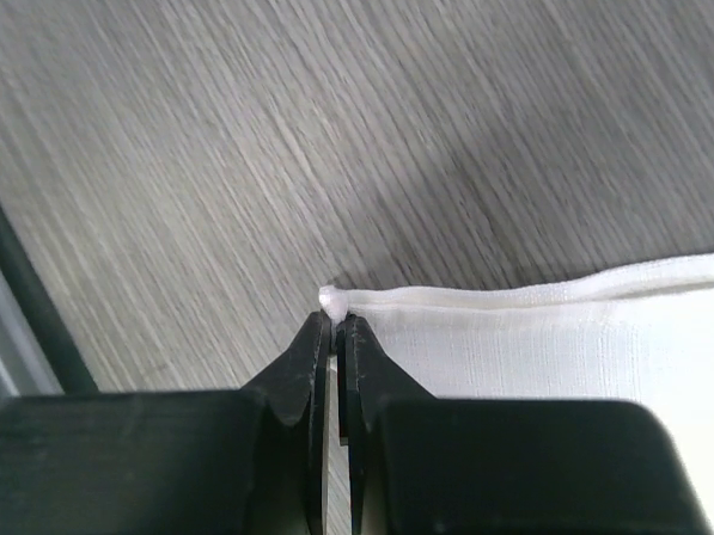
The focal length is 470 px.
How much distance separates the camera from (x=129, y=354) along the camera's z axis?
176 mm

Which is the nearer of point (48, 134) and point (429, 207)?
point (429, 207)

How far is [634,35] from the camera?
0.404 feet

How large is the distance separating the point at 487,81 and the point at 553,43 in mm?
19

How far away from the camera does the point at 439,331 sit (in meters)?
0.14

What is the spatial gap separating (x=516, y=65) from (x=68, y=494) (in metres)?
0.14

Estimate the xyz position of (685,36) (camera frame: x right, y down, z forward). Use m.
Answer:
(0.084, -0.059, 0.120)

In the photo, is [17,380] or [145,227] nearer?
[145,227]

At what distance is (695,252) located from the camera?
0.13m

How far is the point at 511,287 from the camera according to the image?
0.14 m

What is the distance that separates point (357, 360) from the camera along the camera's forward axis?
102mm

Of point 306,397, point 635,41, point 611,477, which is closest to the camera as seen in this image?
point 611,477

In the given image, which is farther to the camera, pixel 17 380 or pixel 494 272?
pixel 17 380

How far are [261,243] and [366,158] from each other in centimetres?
4.5

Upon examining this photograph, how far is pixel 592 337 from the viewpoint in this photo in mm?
134

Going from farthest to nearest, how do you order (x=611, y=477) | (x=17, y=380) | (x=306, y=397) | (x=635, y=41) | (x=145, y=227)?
1. (x=17, y=380)
2. (x=145, y=227)
3. (x=635, y=41)
4. (x=306, y=397)
5. (x=611, y=477)

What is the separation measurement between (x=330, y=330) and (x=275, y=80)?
0.08 m

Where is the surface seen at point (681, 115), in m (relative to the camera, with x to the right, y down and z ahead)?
(0.085, -0.040, 0.123)

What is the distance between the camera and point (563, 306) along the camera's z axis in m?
0.14

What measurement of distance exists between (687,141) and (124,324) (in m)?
0.19

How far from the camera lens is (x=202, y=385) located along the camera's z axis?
17.0 cm

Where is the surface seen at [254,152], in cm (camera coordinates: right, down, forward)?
(-3.4, -3.8, 15.4)

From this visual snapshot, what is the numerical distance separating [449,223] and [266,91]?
0.237 ft
